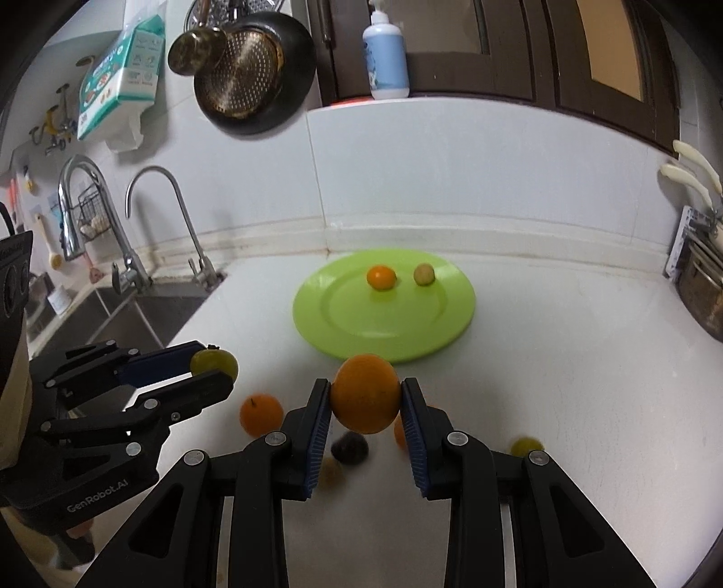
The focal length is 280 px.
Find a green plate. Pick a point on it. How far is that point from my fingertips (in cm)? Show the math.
Where the fingertips would meet: at (367, 387), depth ≈ 12.9 cm
Green plate: at (402, 323), depth ≈ 30.8 cm
Forward = object depth - fingertip depth = 30.8 - 12.9 = 17.9 cm
Right of the fingertips ≈ 4.1 cm
Down from the fingertips ≈ -2.3 cm
Total distance = sqrt(forward^2 + right^2 + down^2) = sqrt(17.9^2 + 4.1^2 + (-2.3)^2) = 18.5 cm
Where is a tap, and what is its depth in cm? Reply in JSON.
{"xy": [134, 274], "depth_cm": 49.2}
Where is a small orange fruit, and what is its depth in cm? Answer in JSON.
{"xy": [365, 396], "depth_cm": 10.2}
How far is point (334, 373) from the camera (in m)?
0.271
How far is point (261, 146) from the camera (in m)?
0.382
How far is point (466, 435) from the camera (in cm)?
7.6
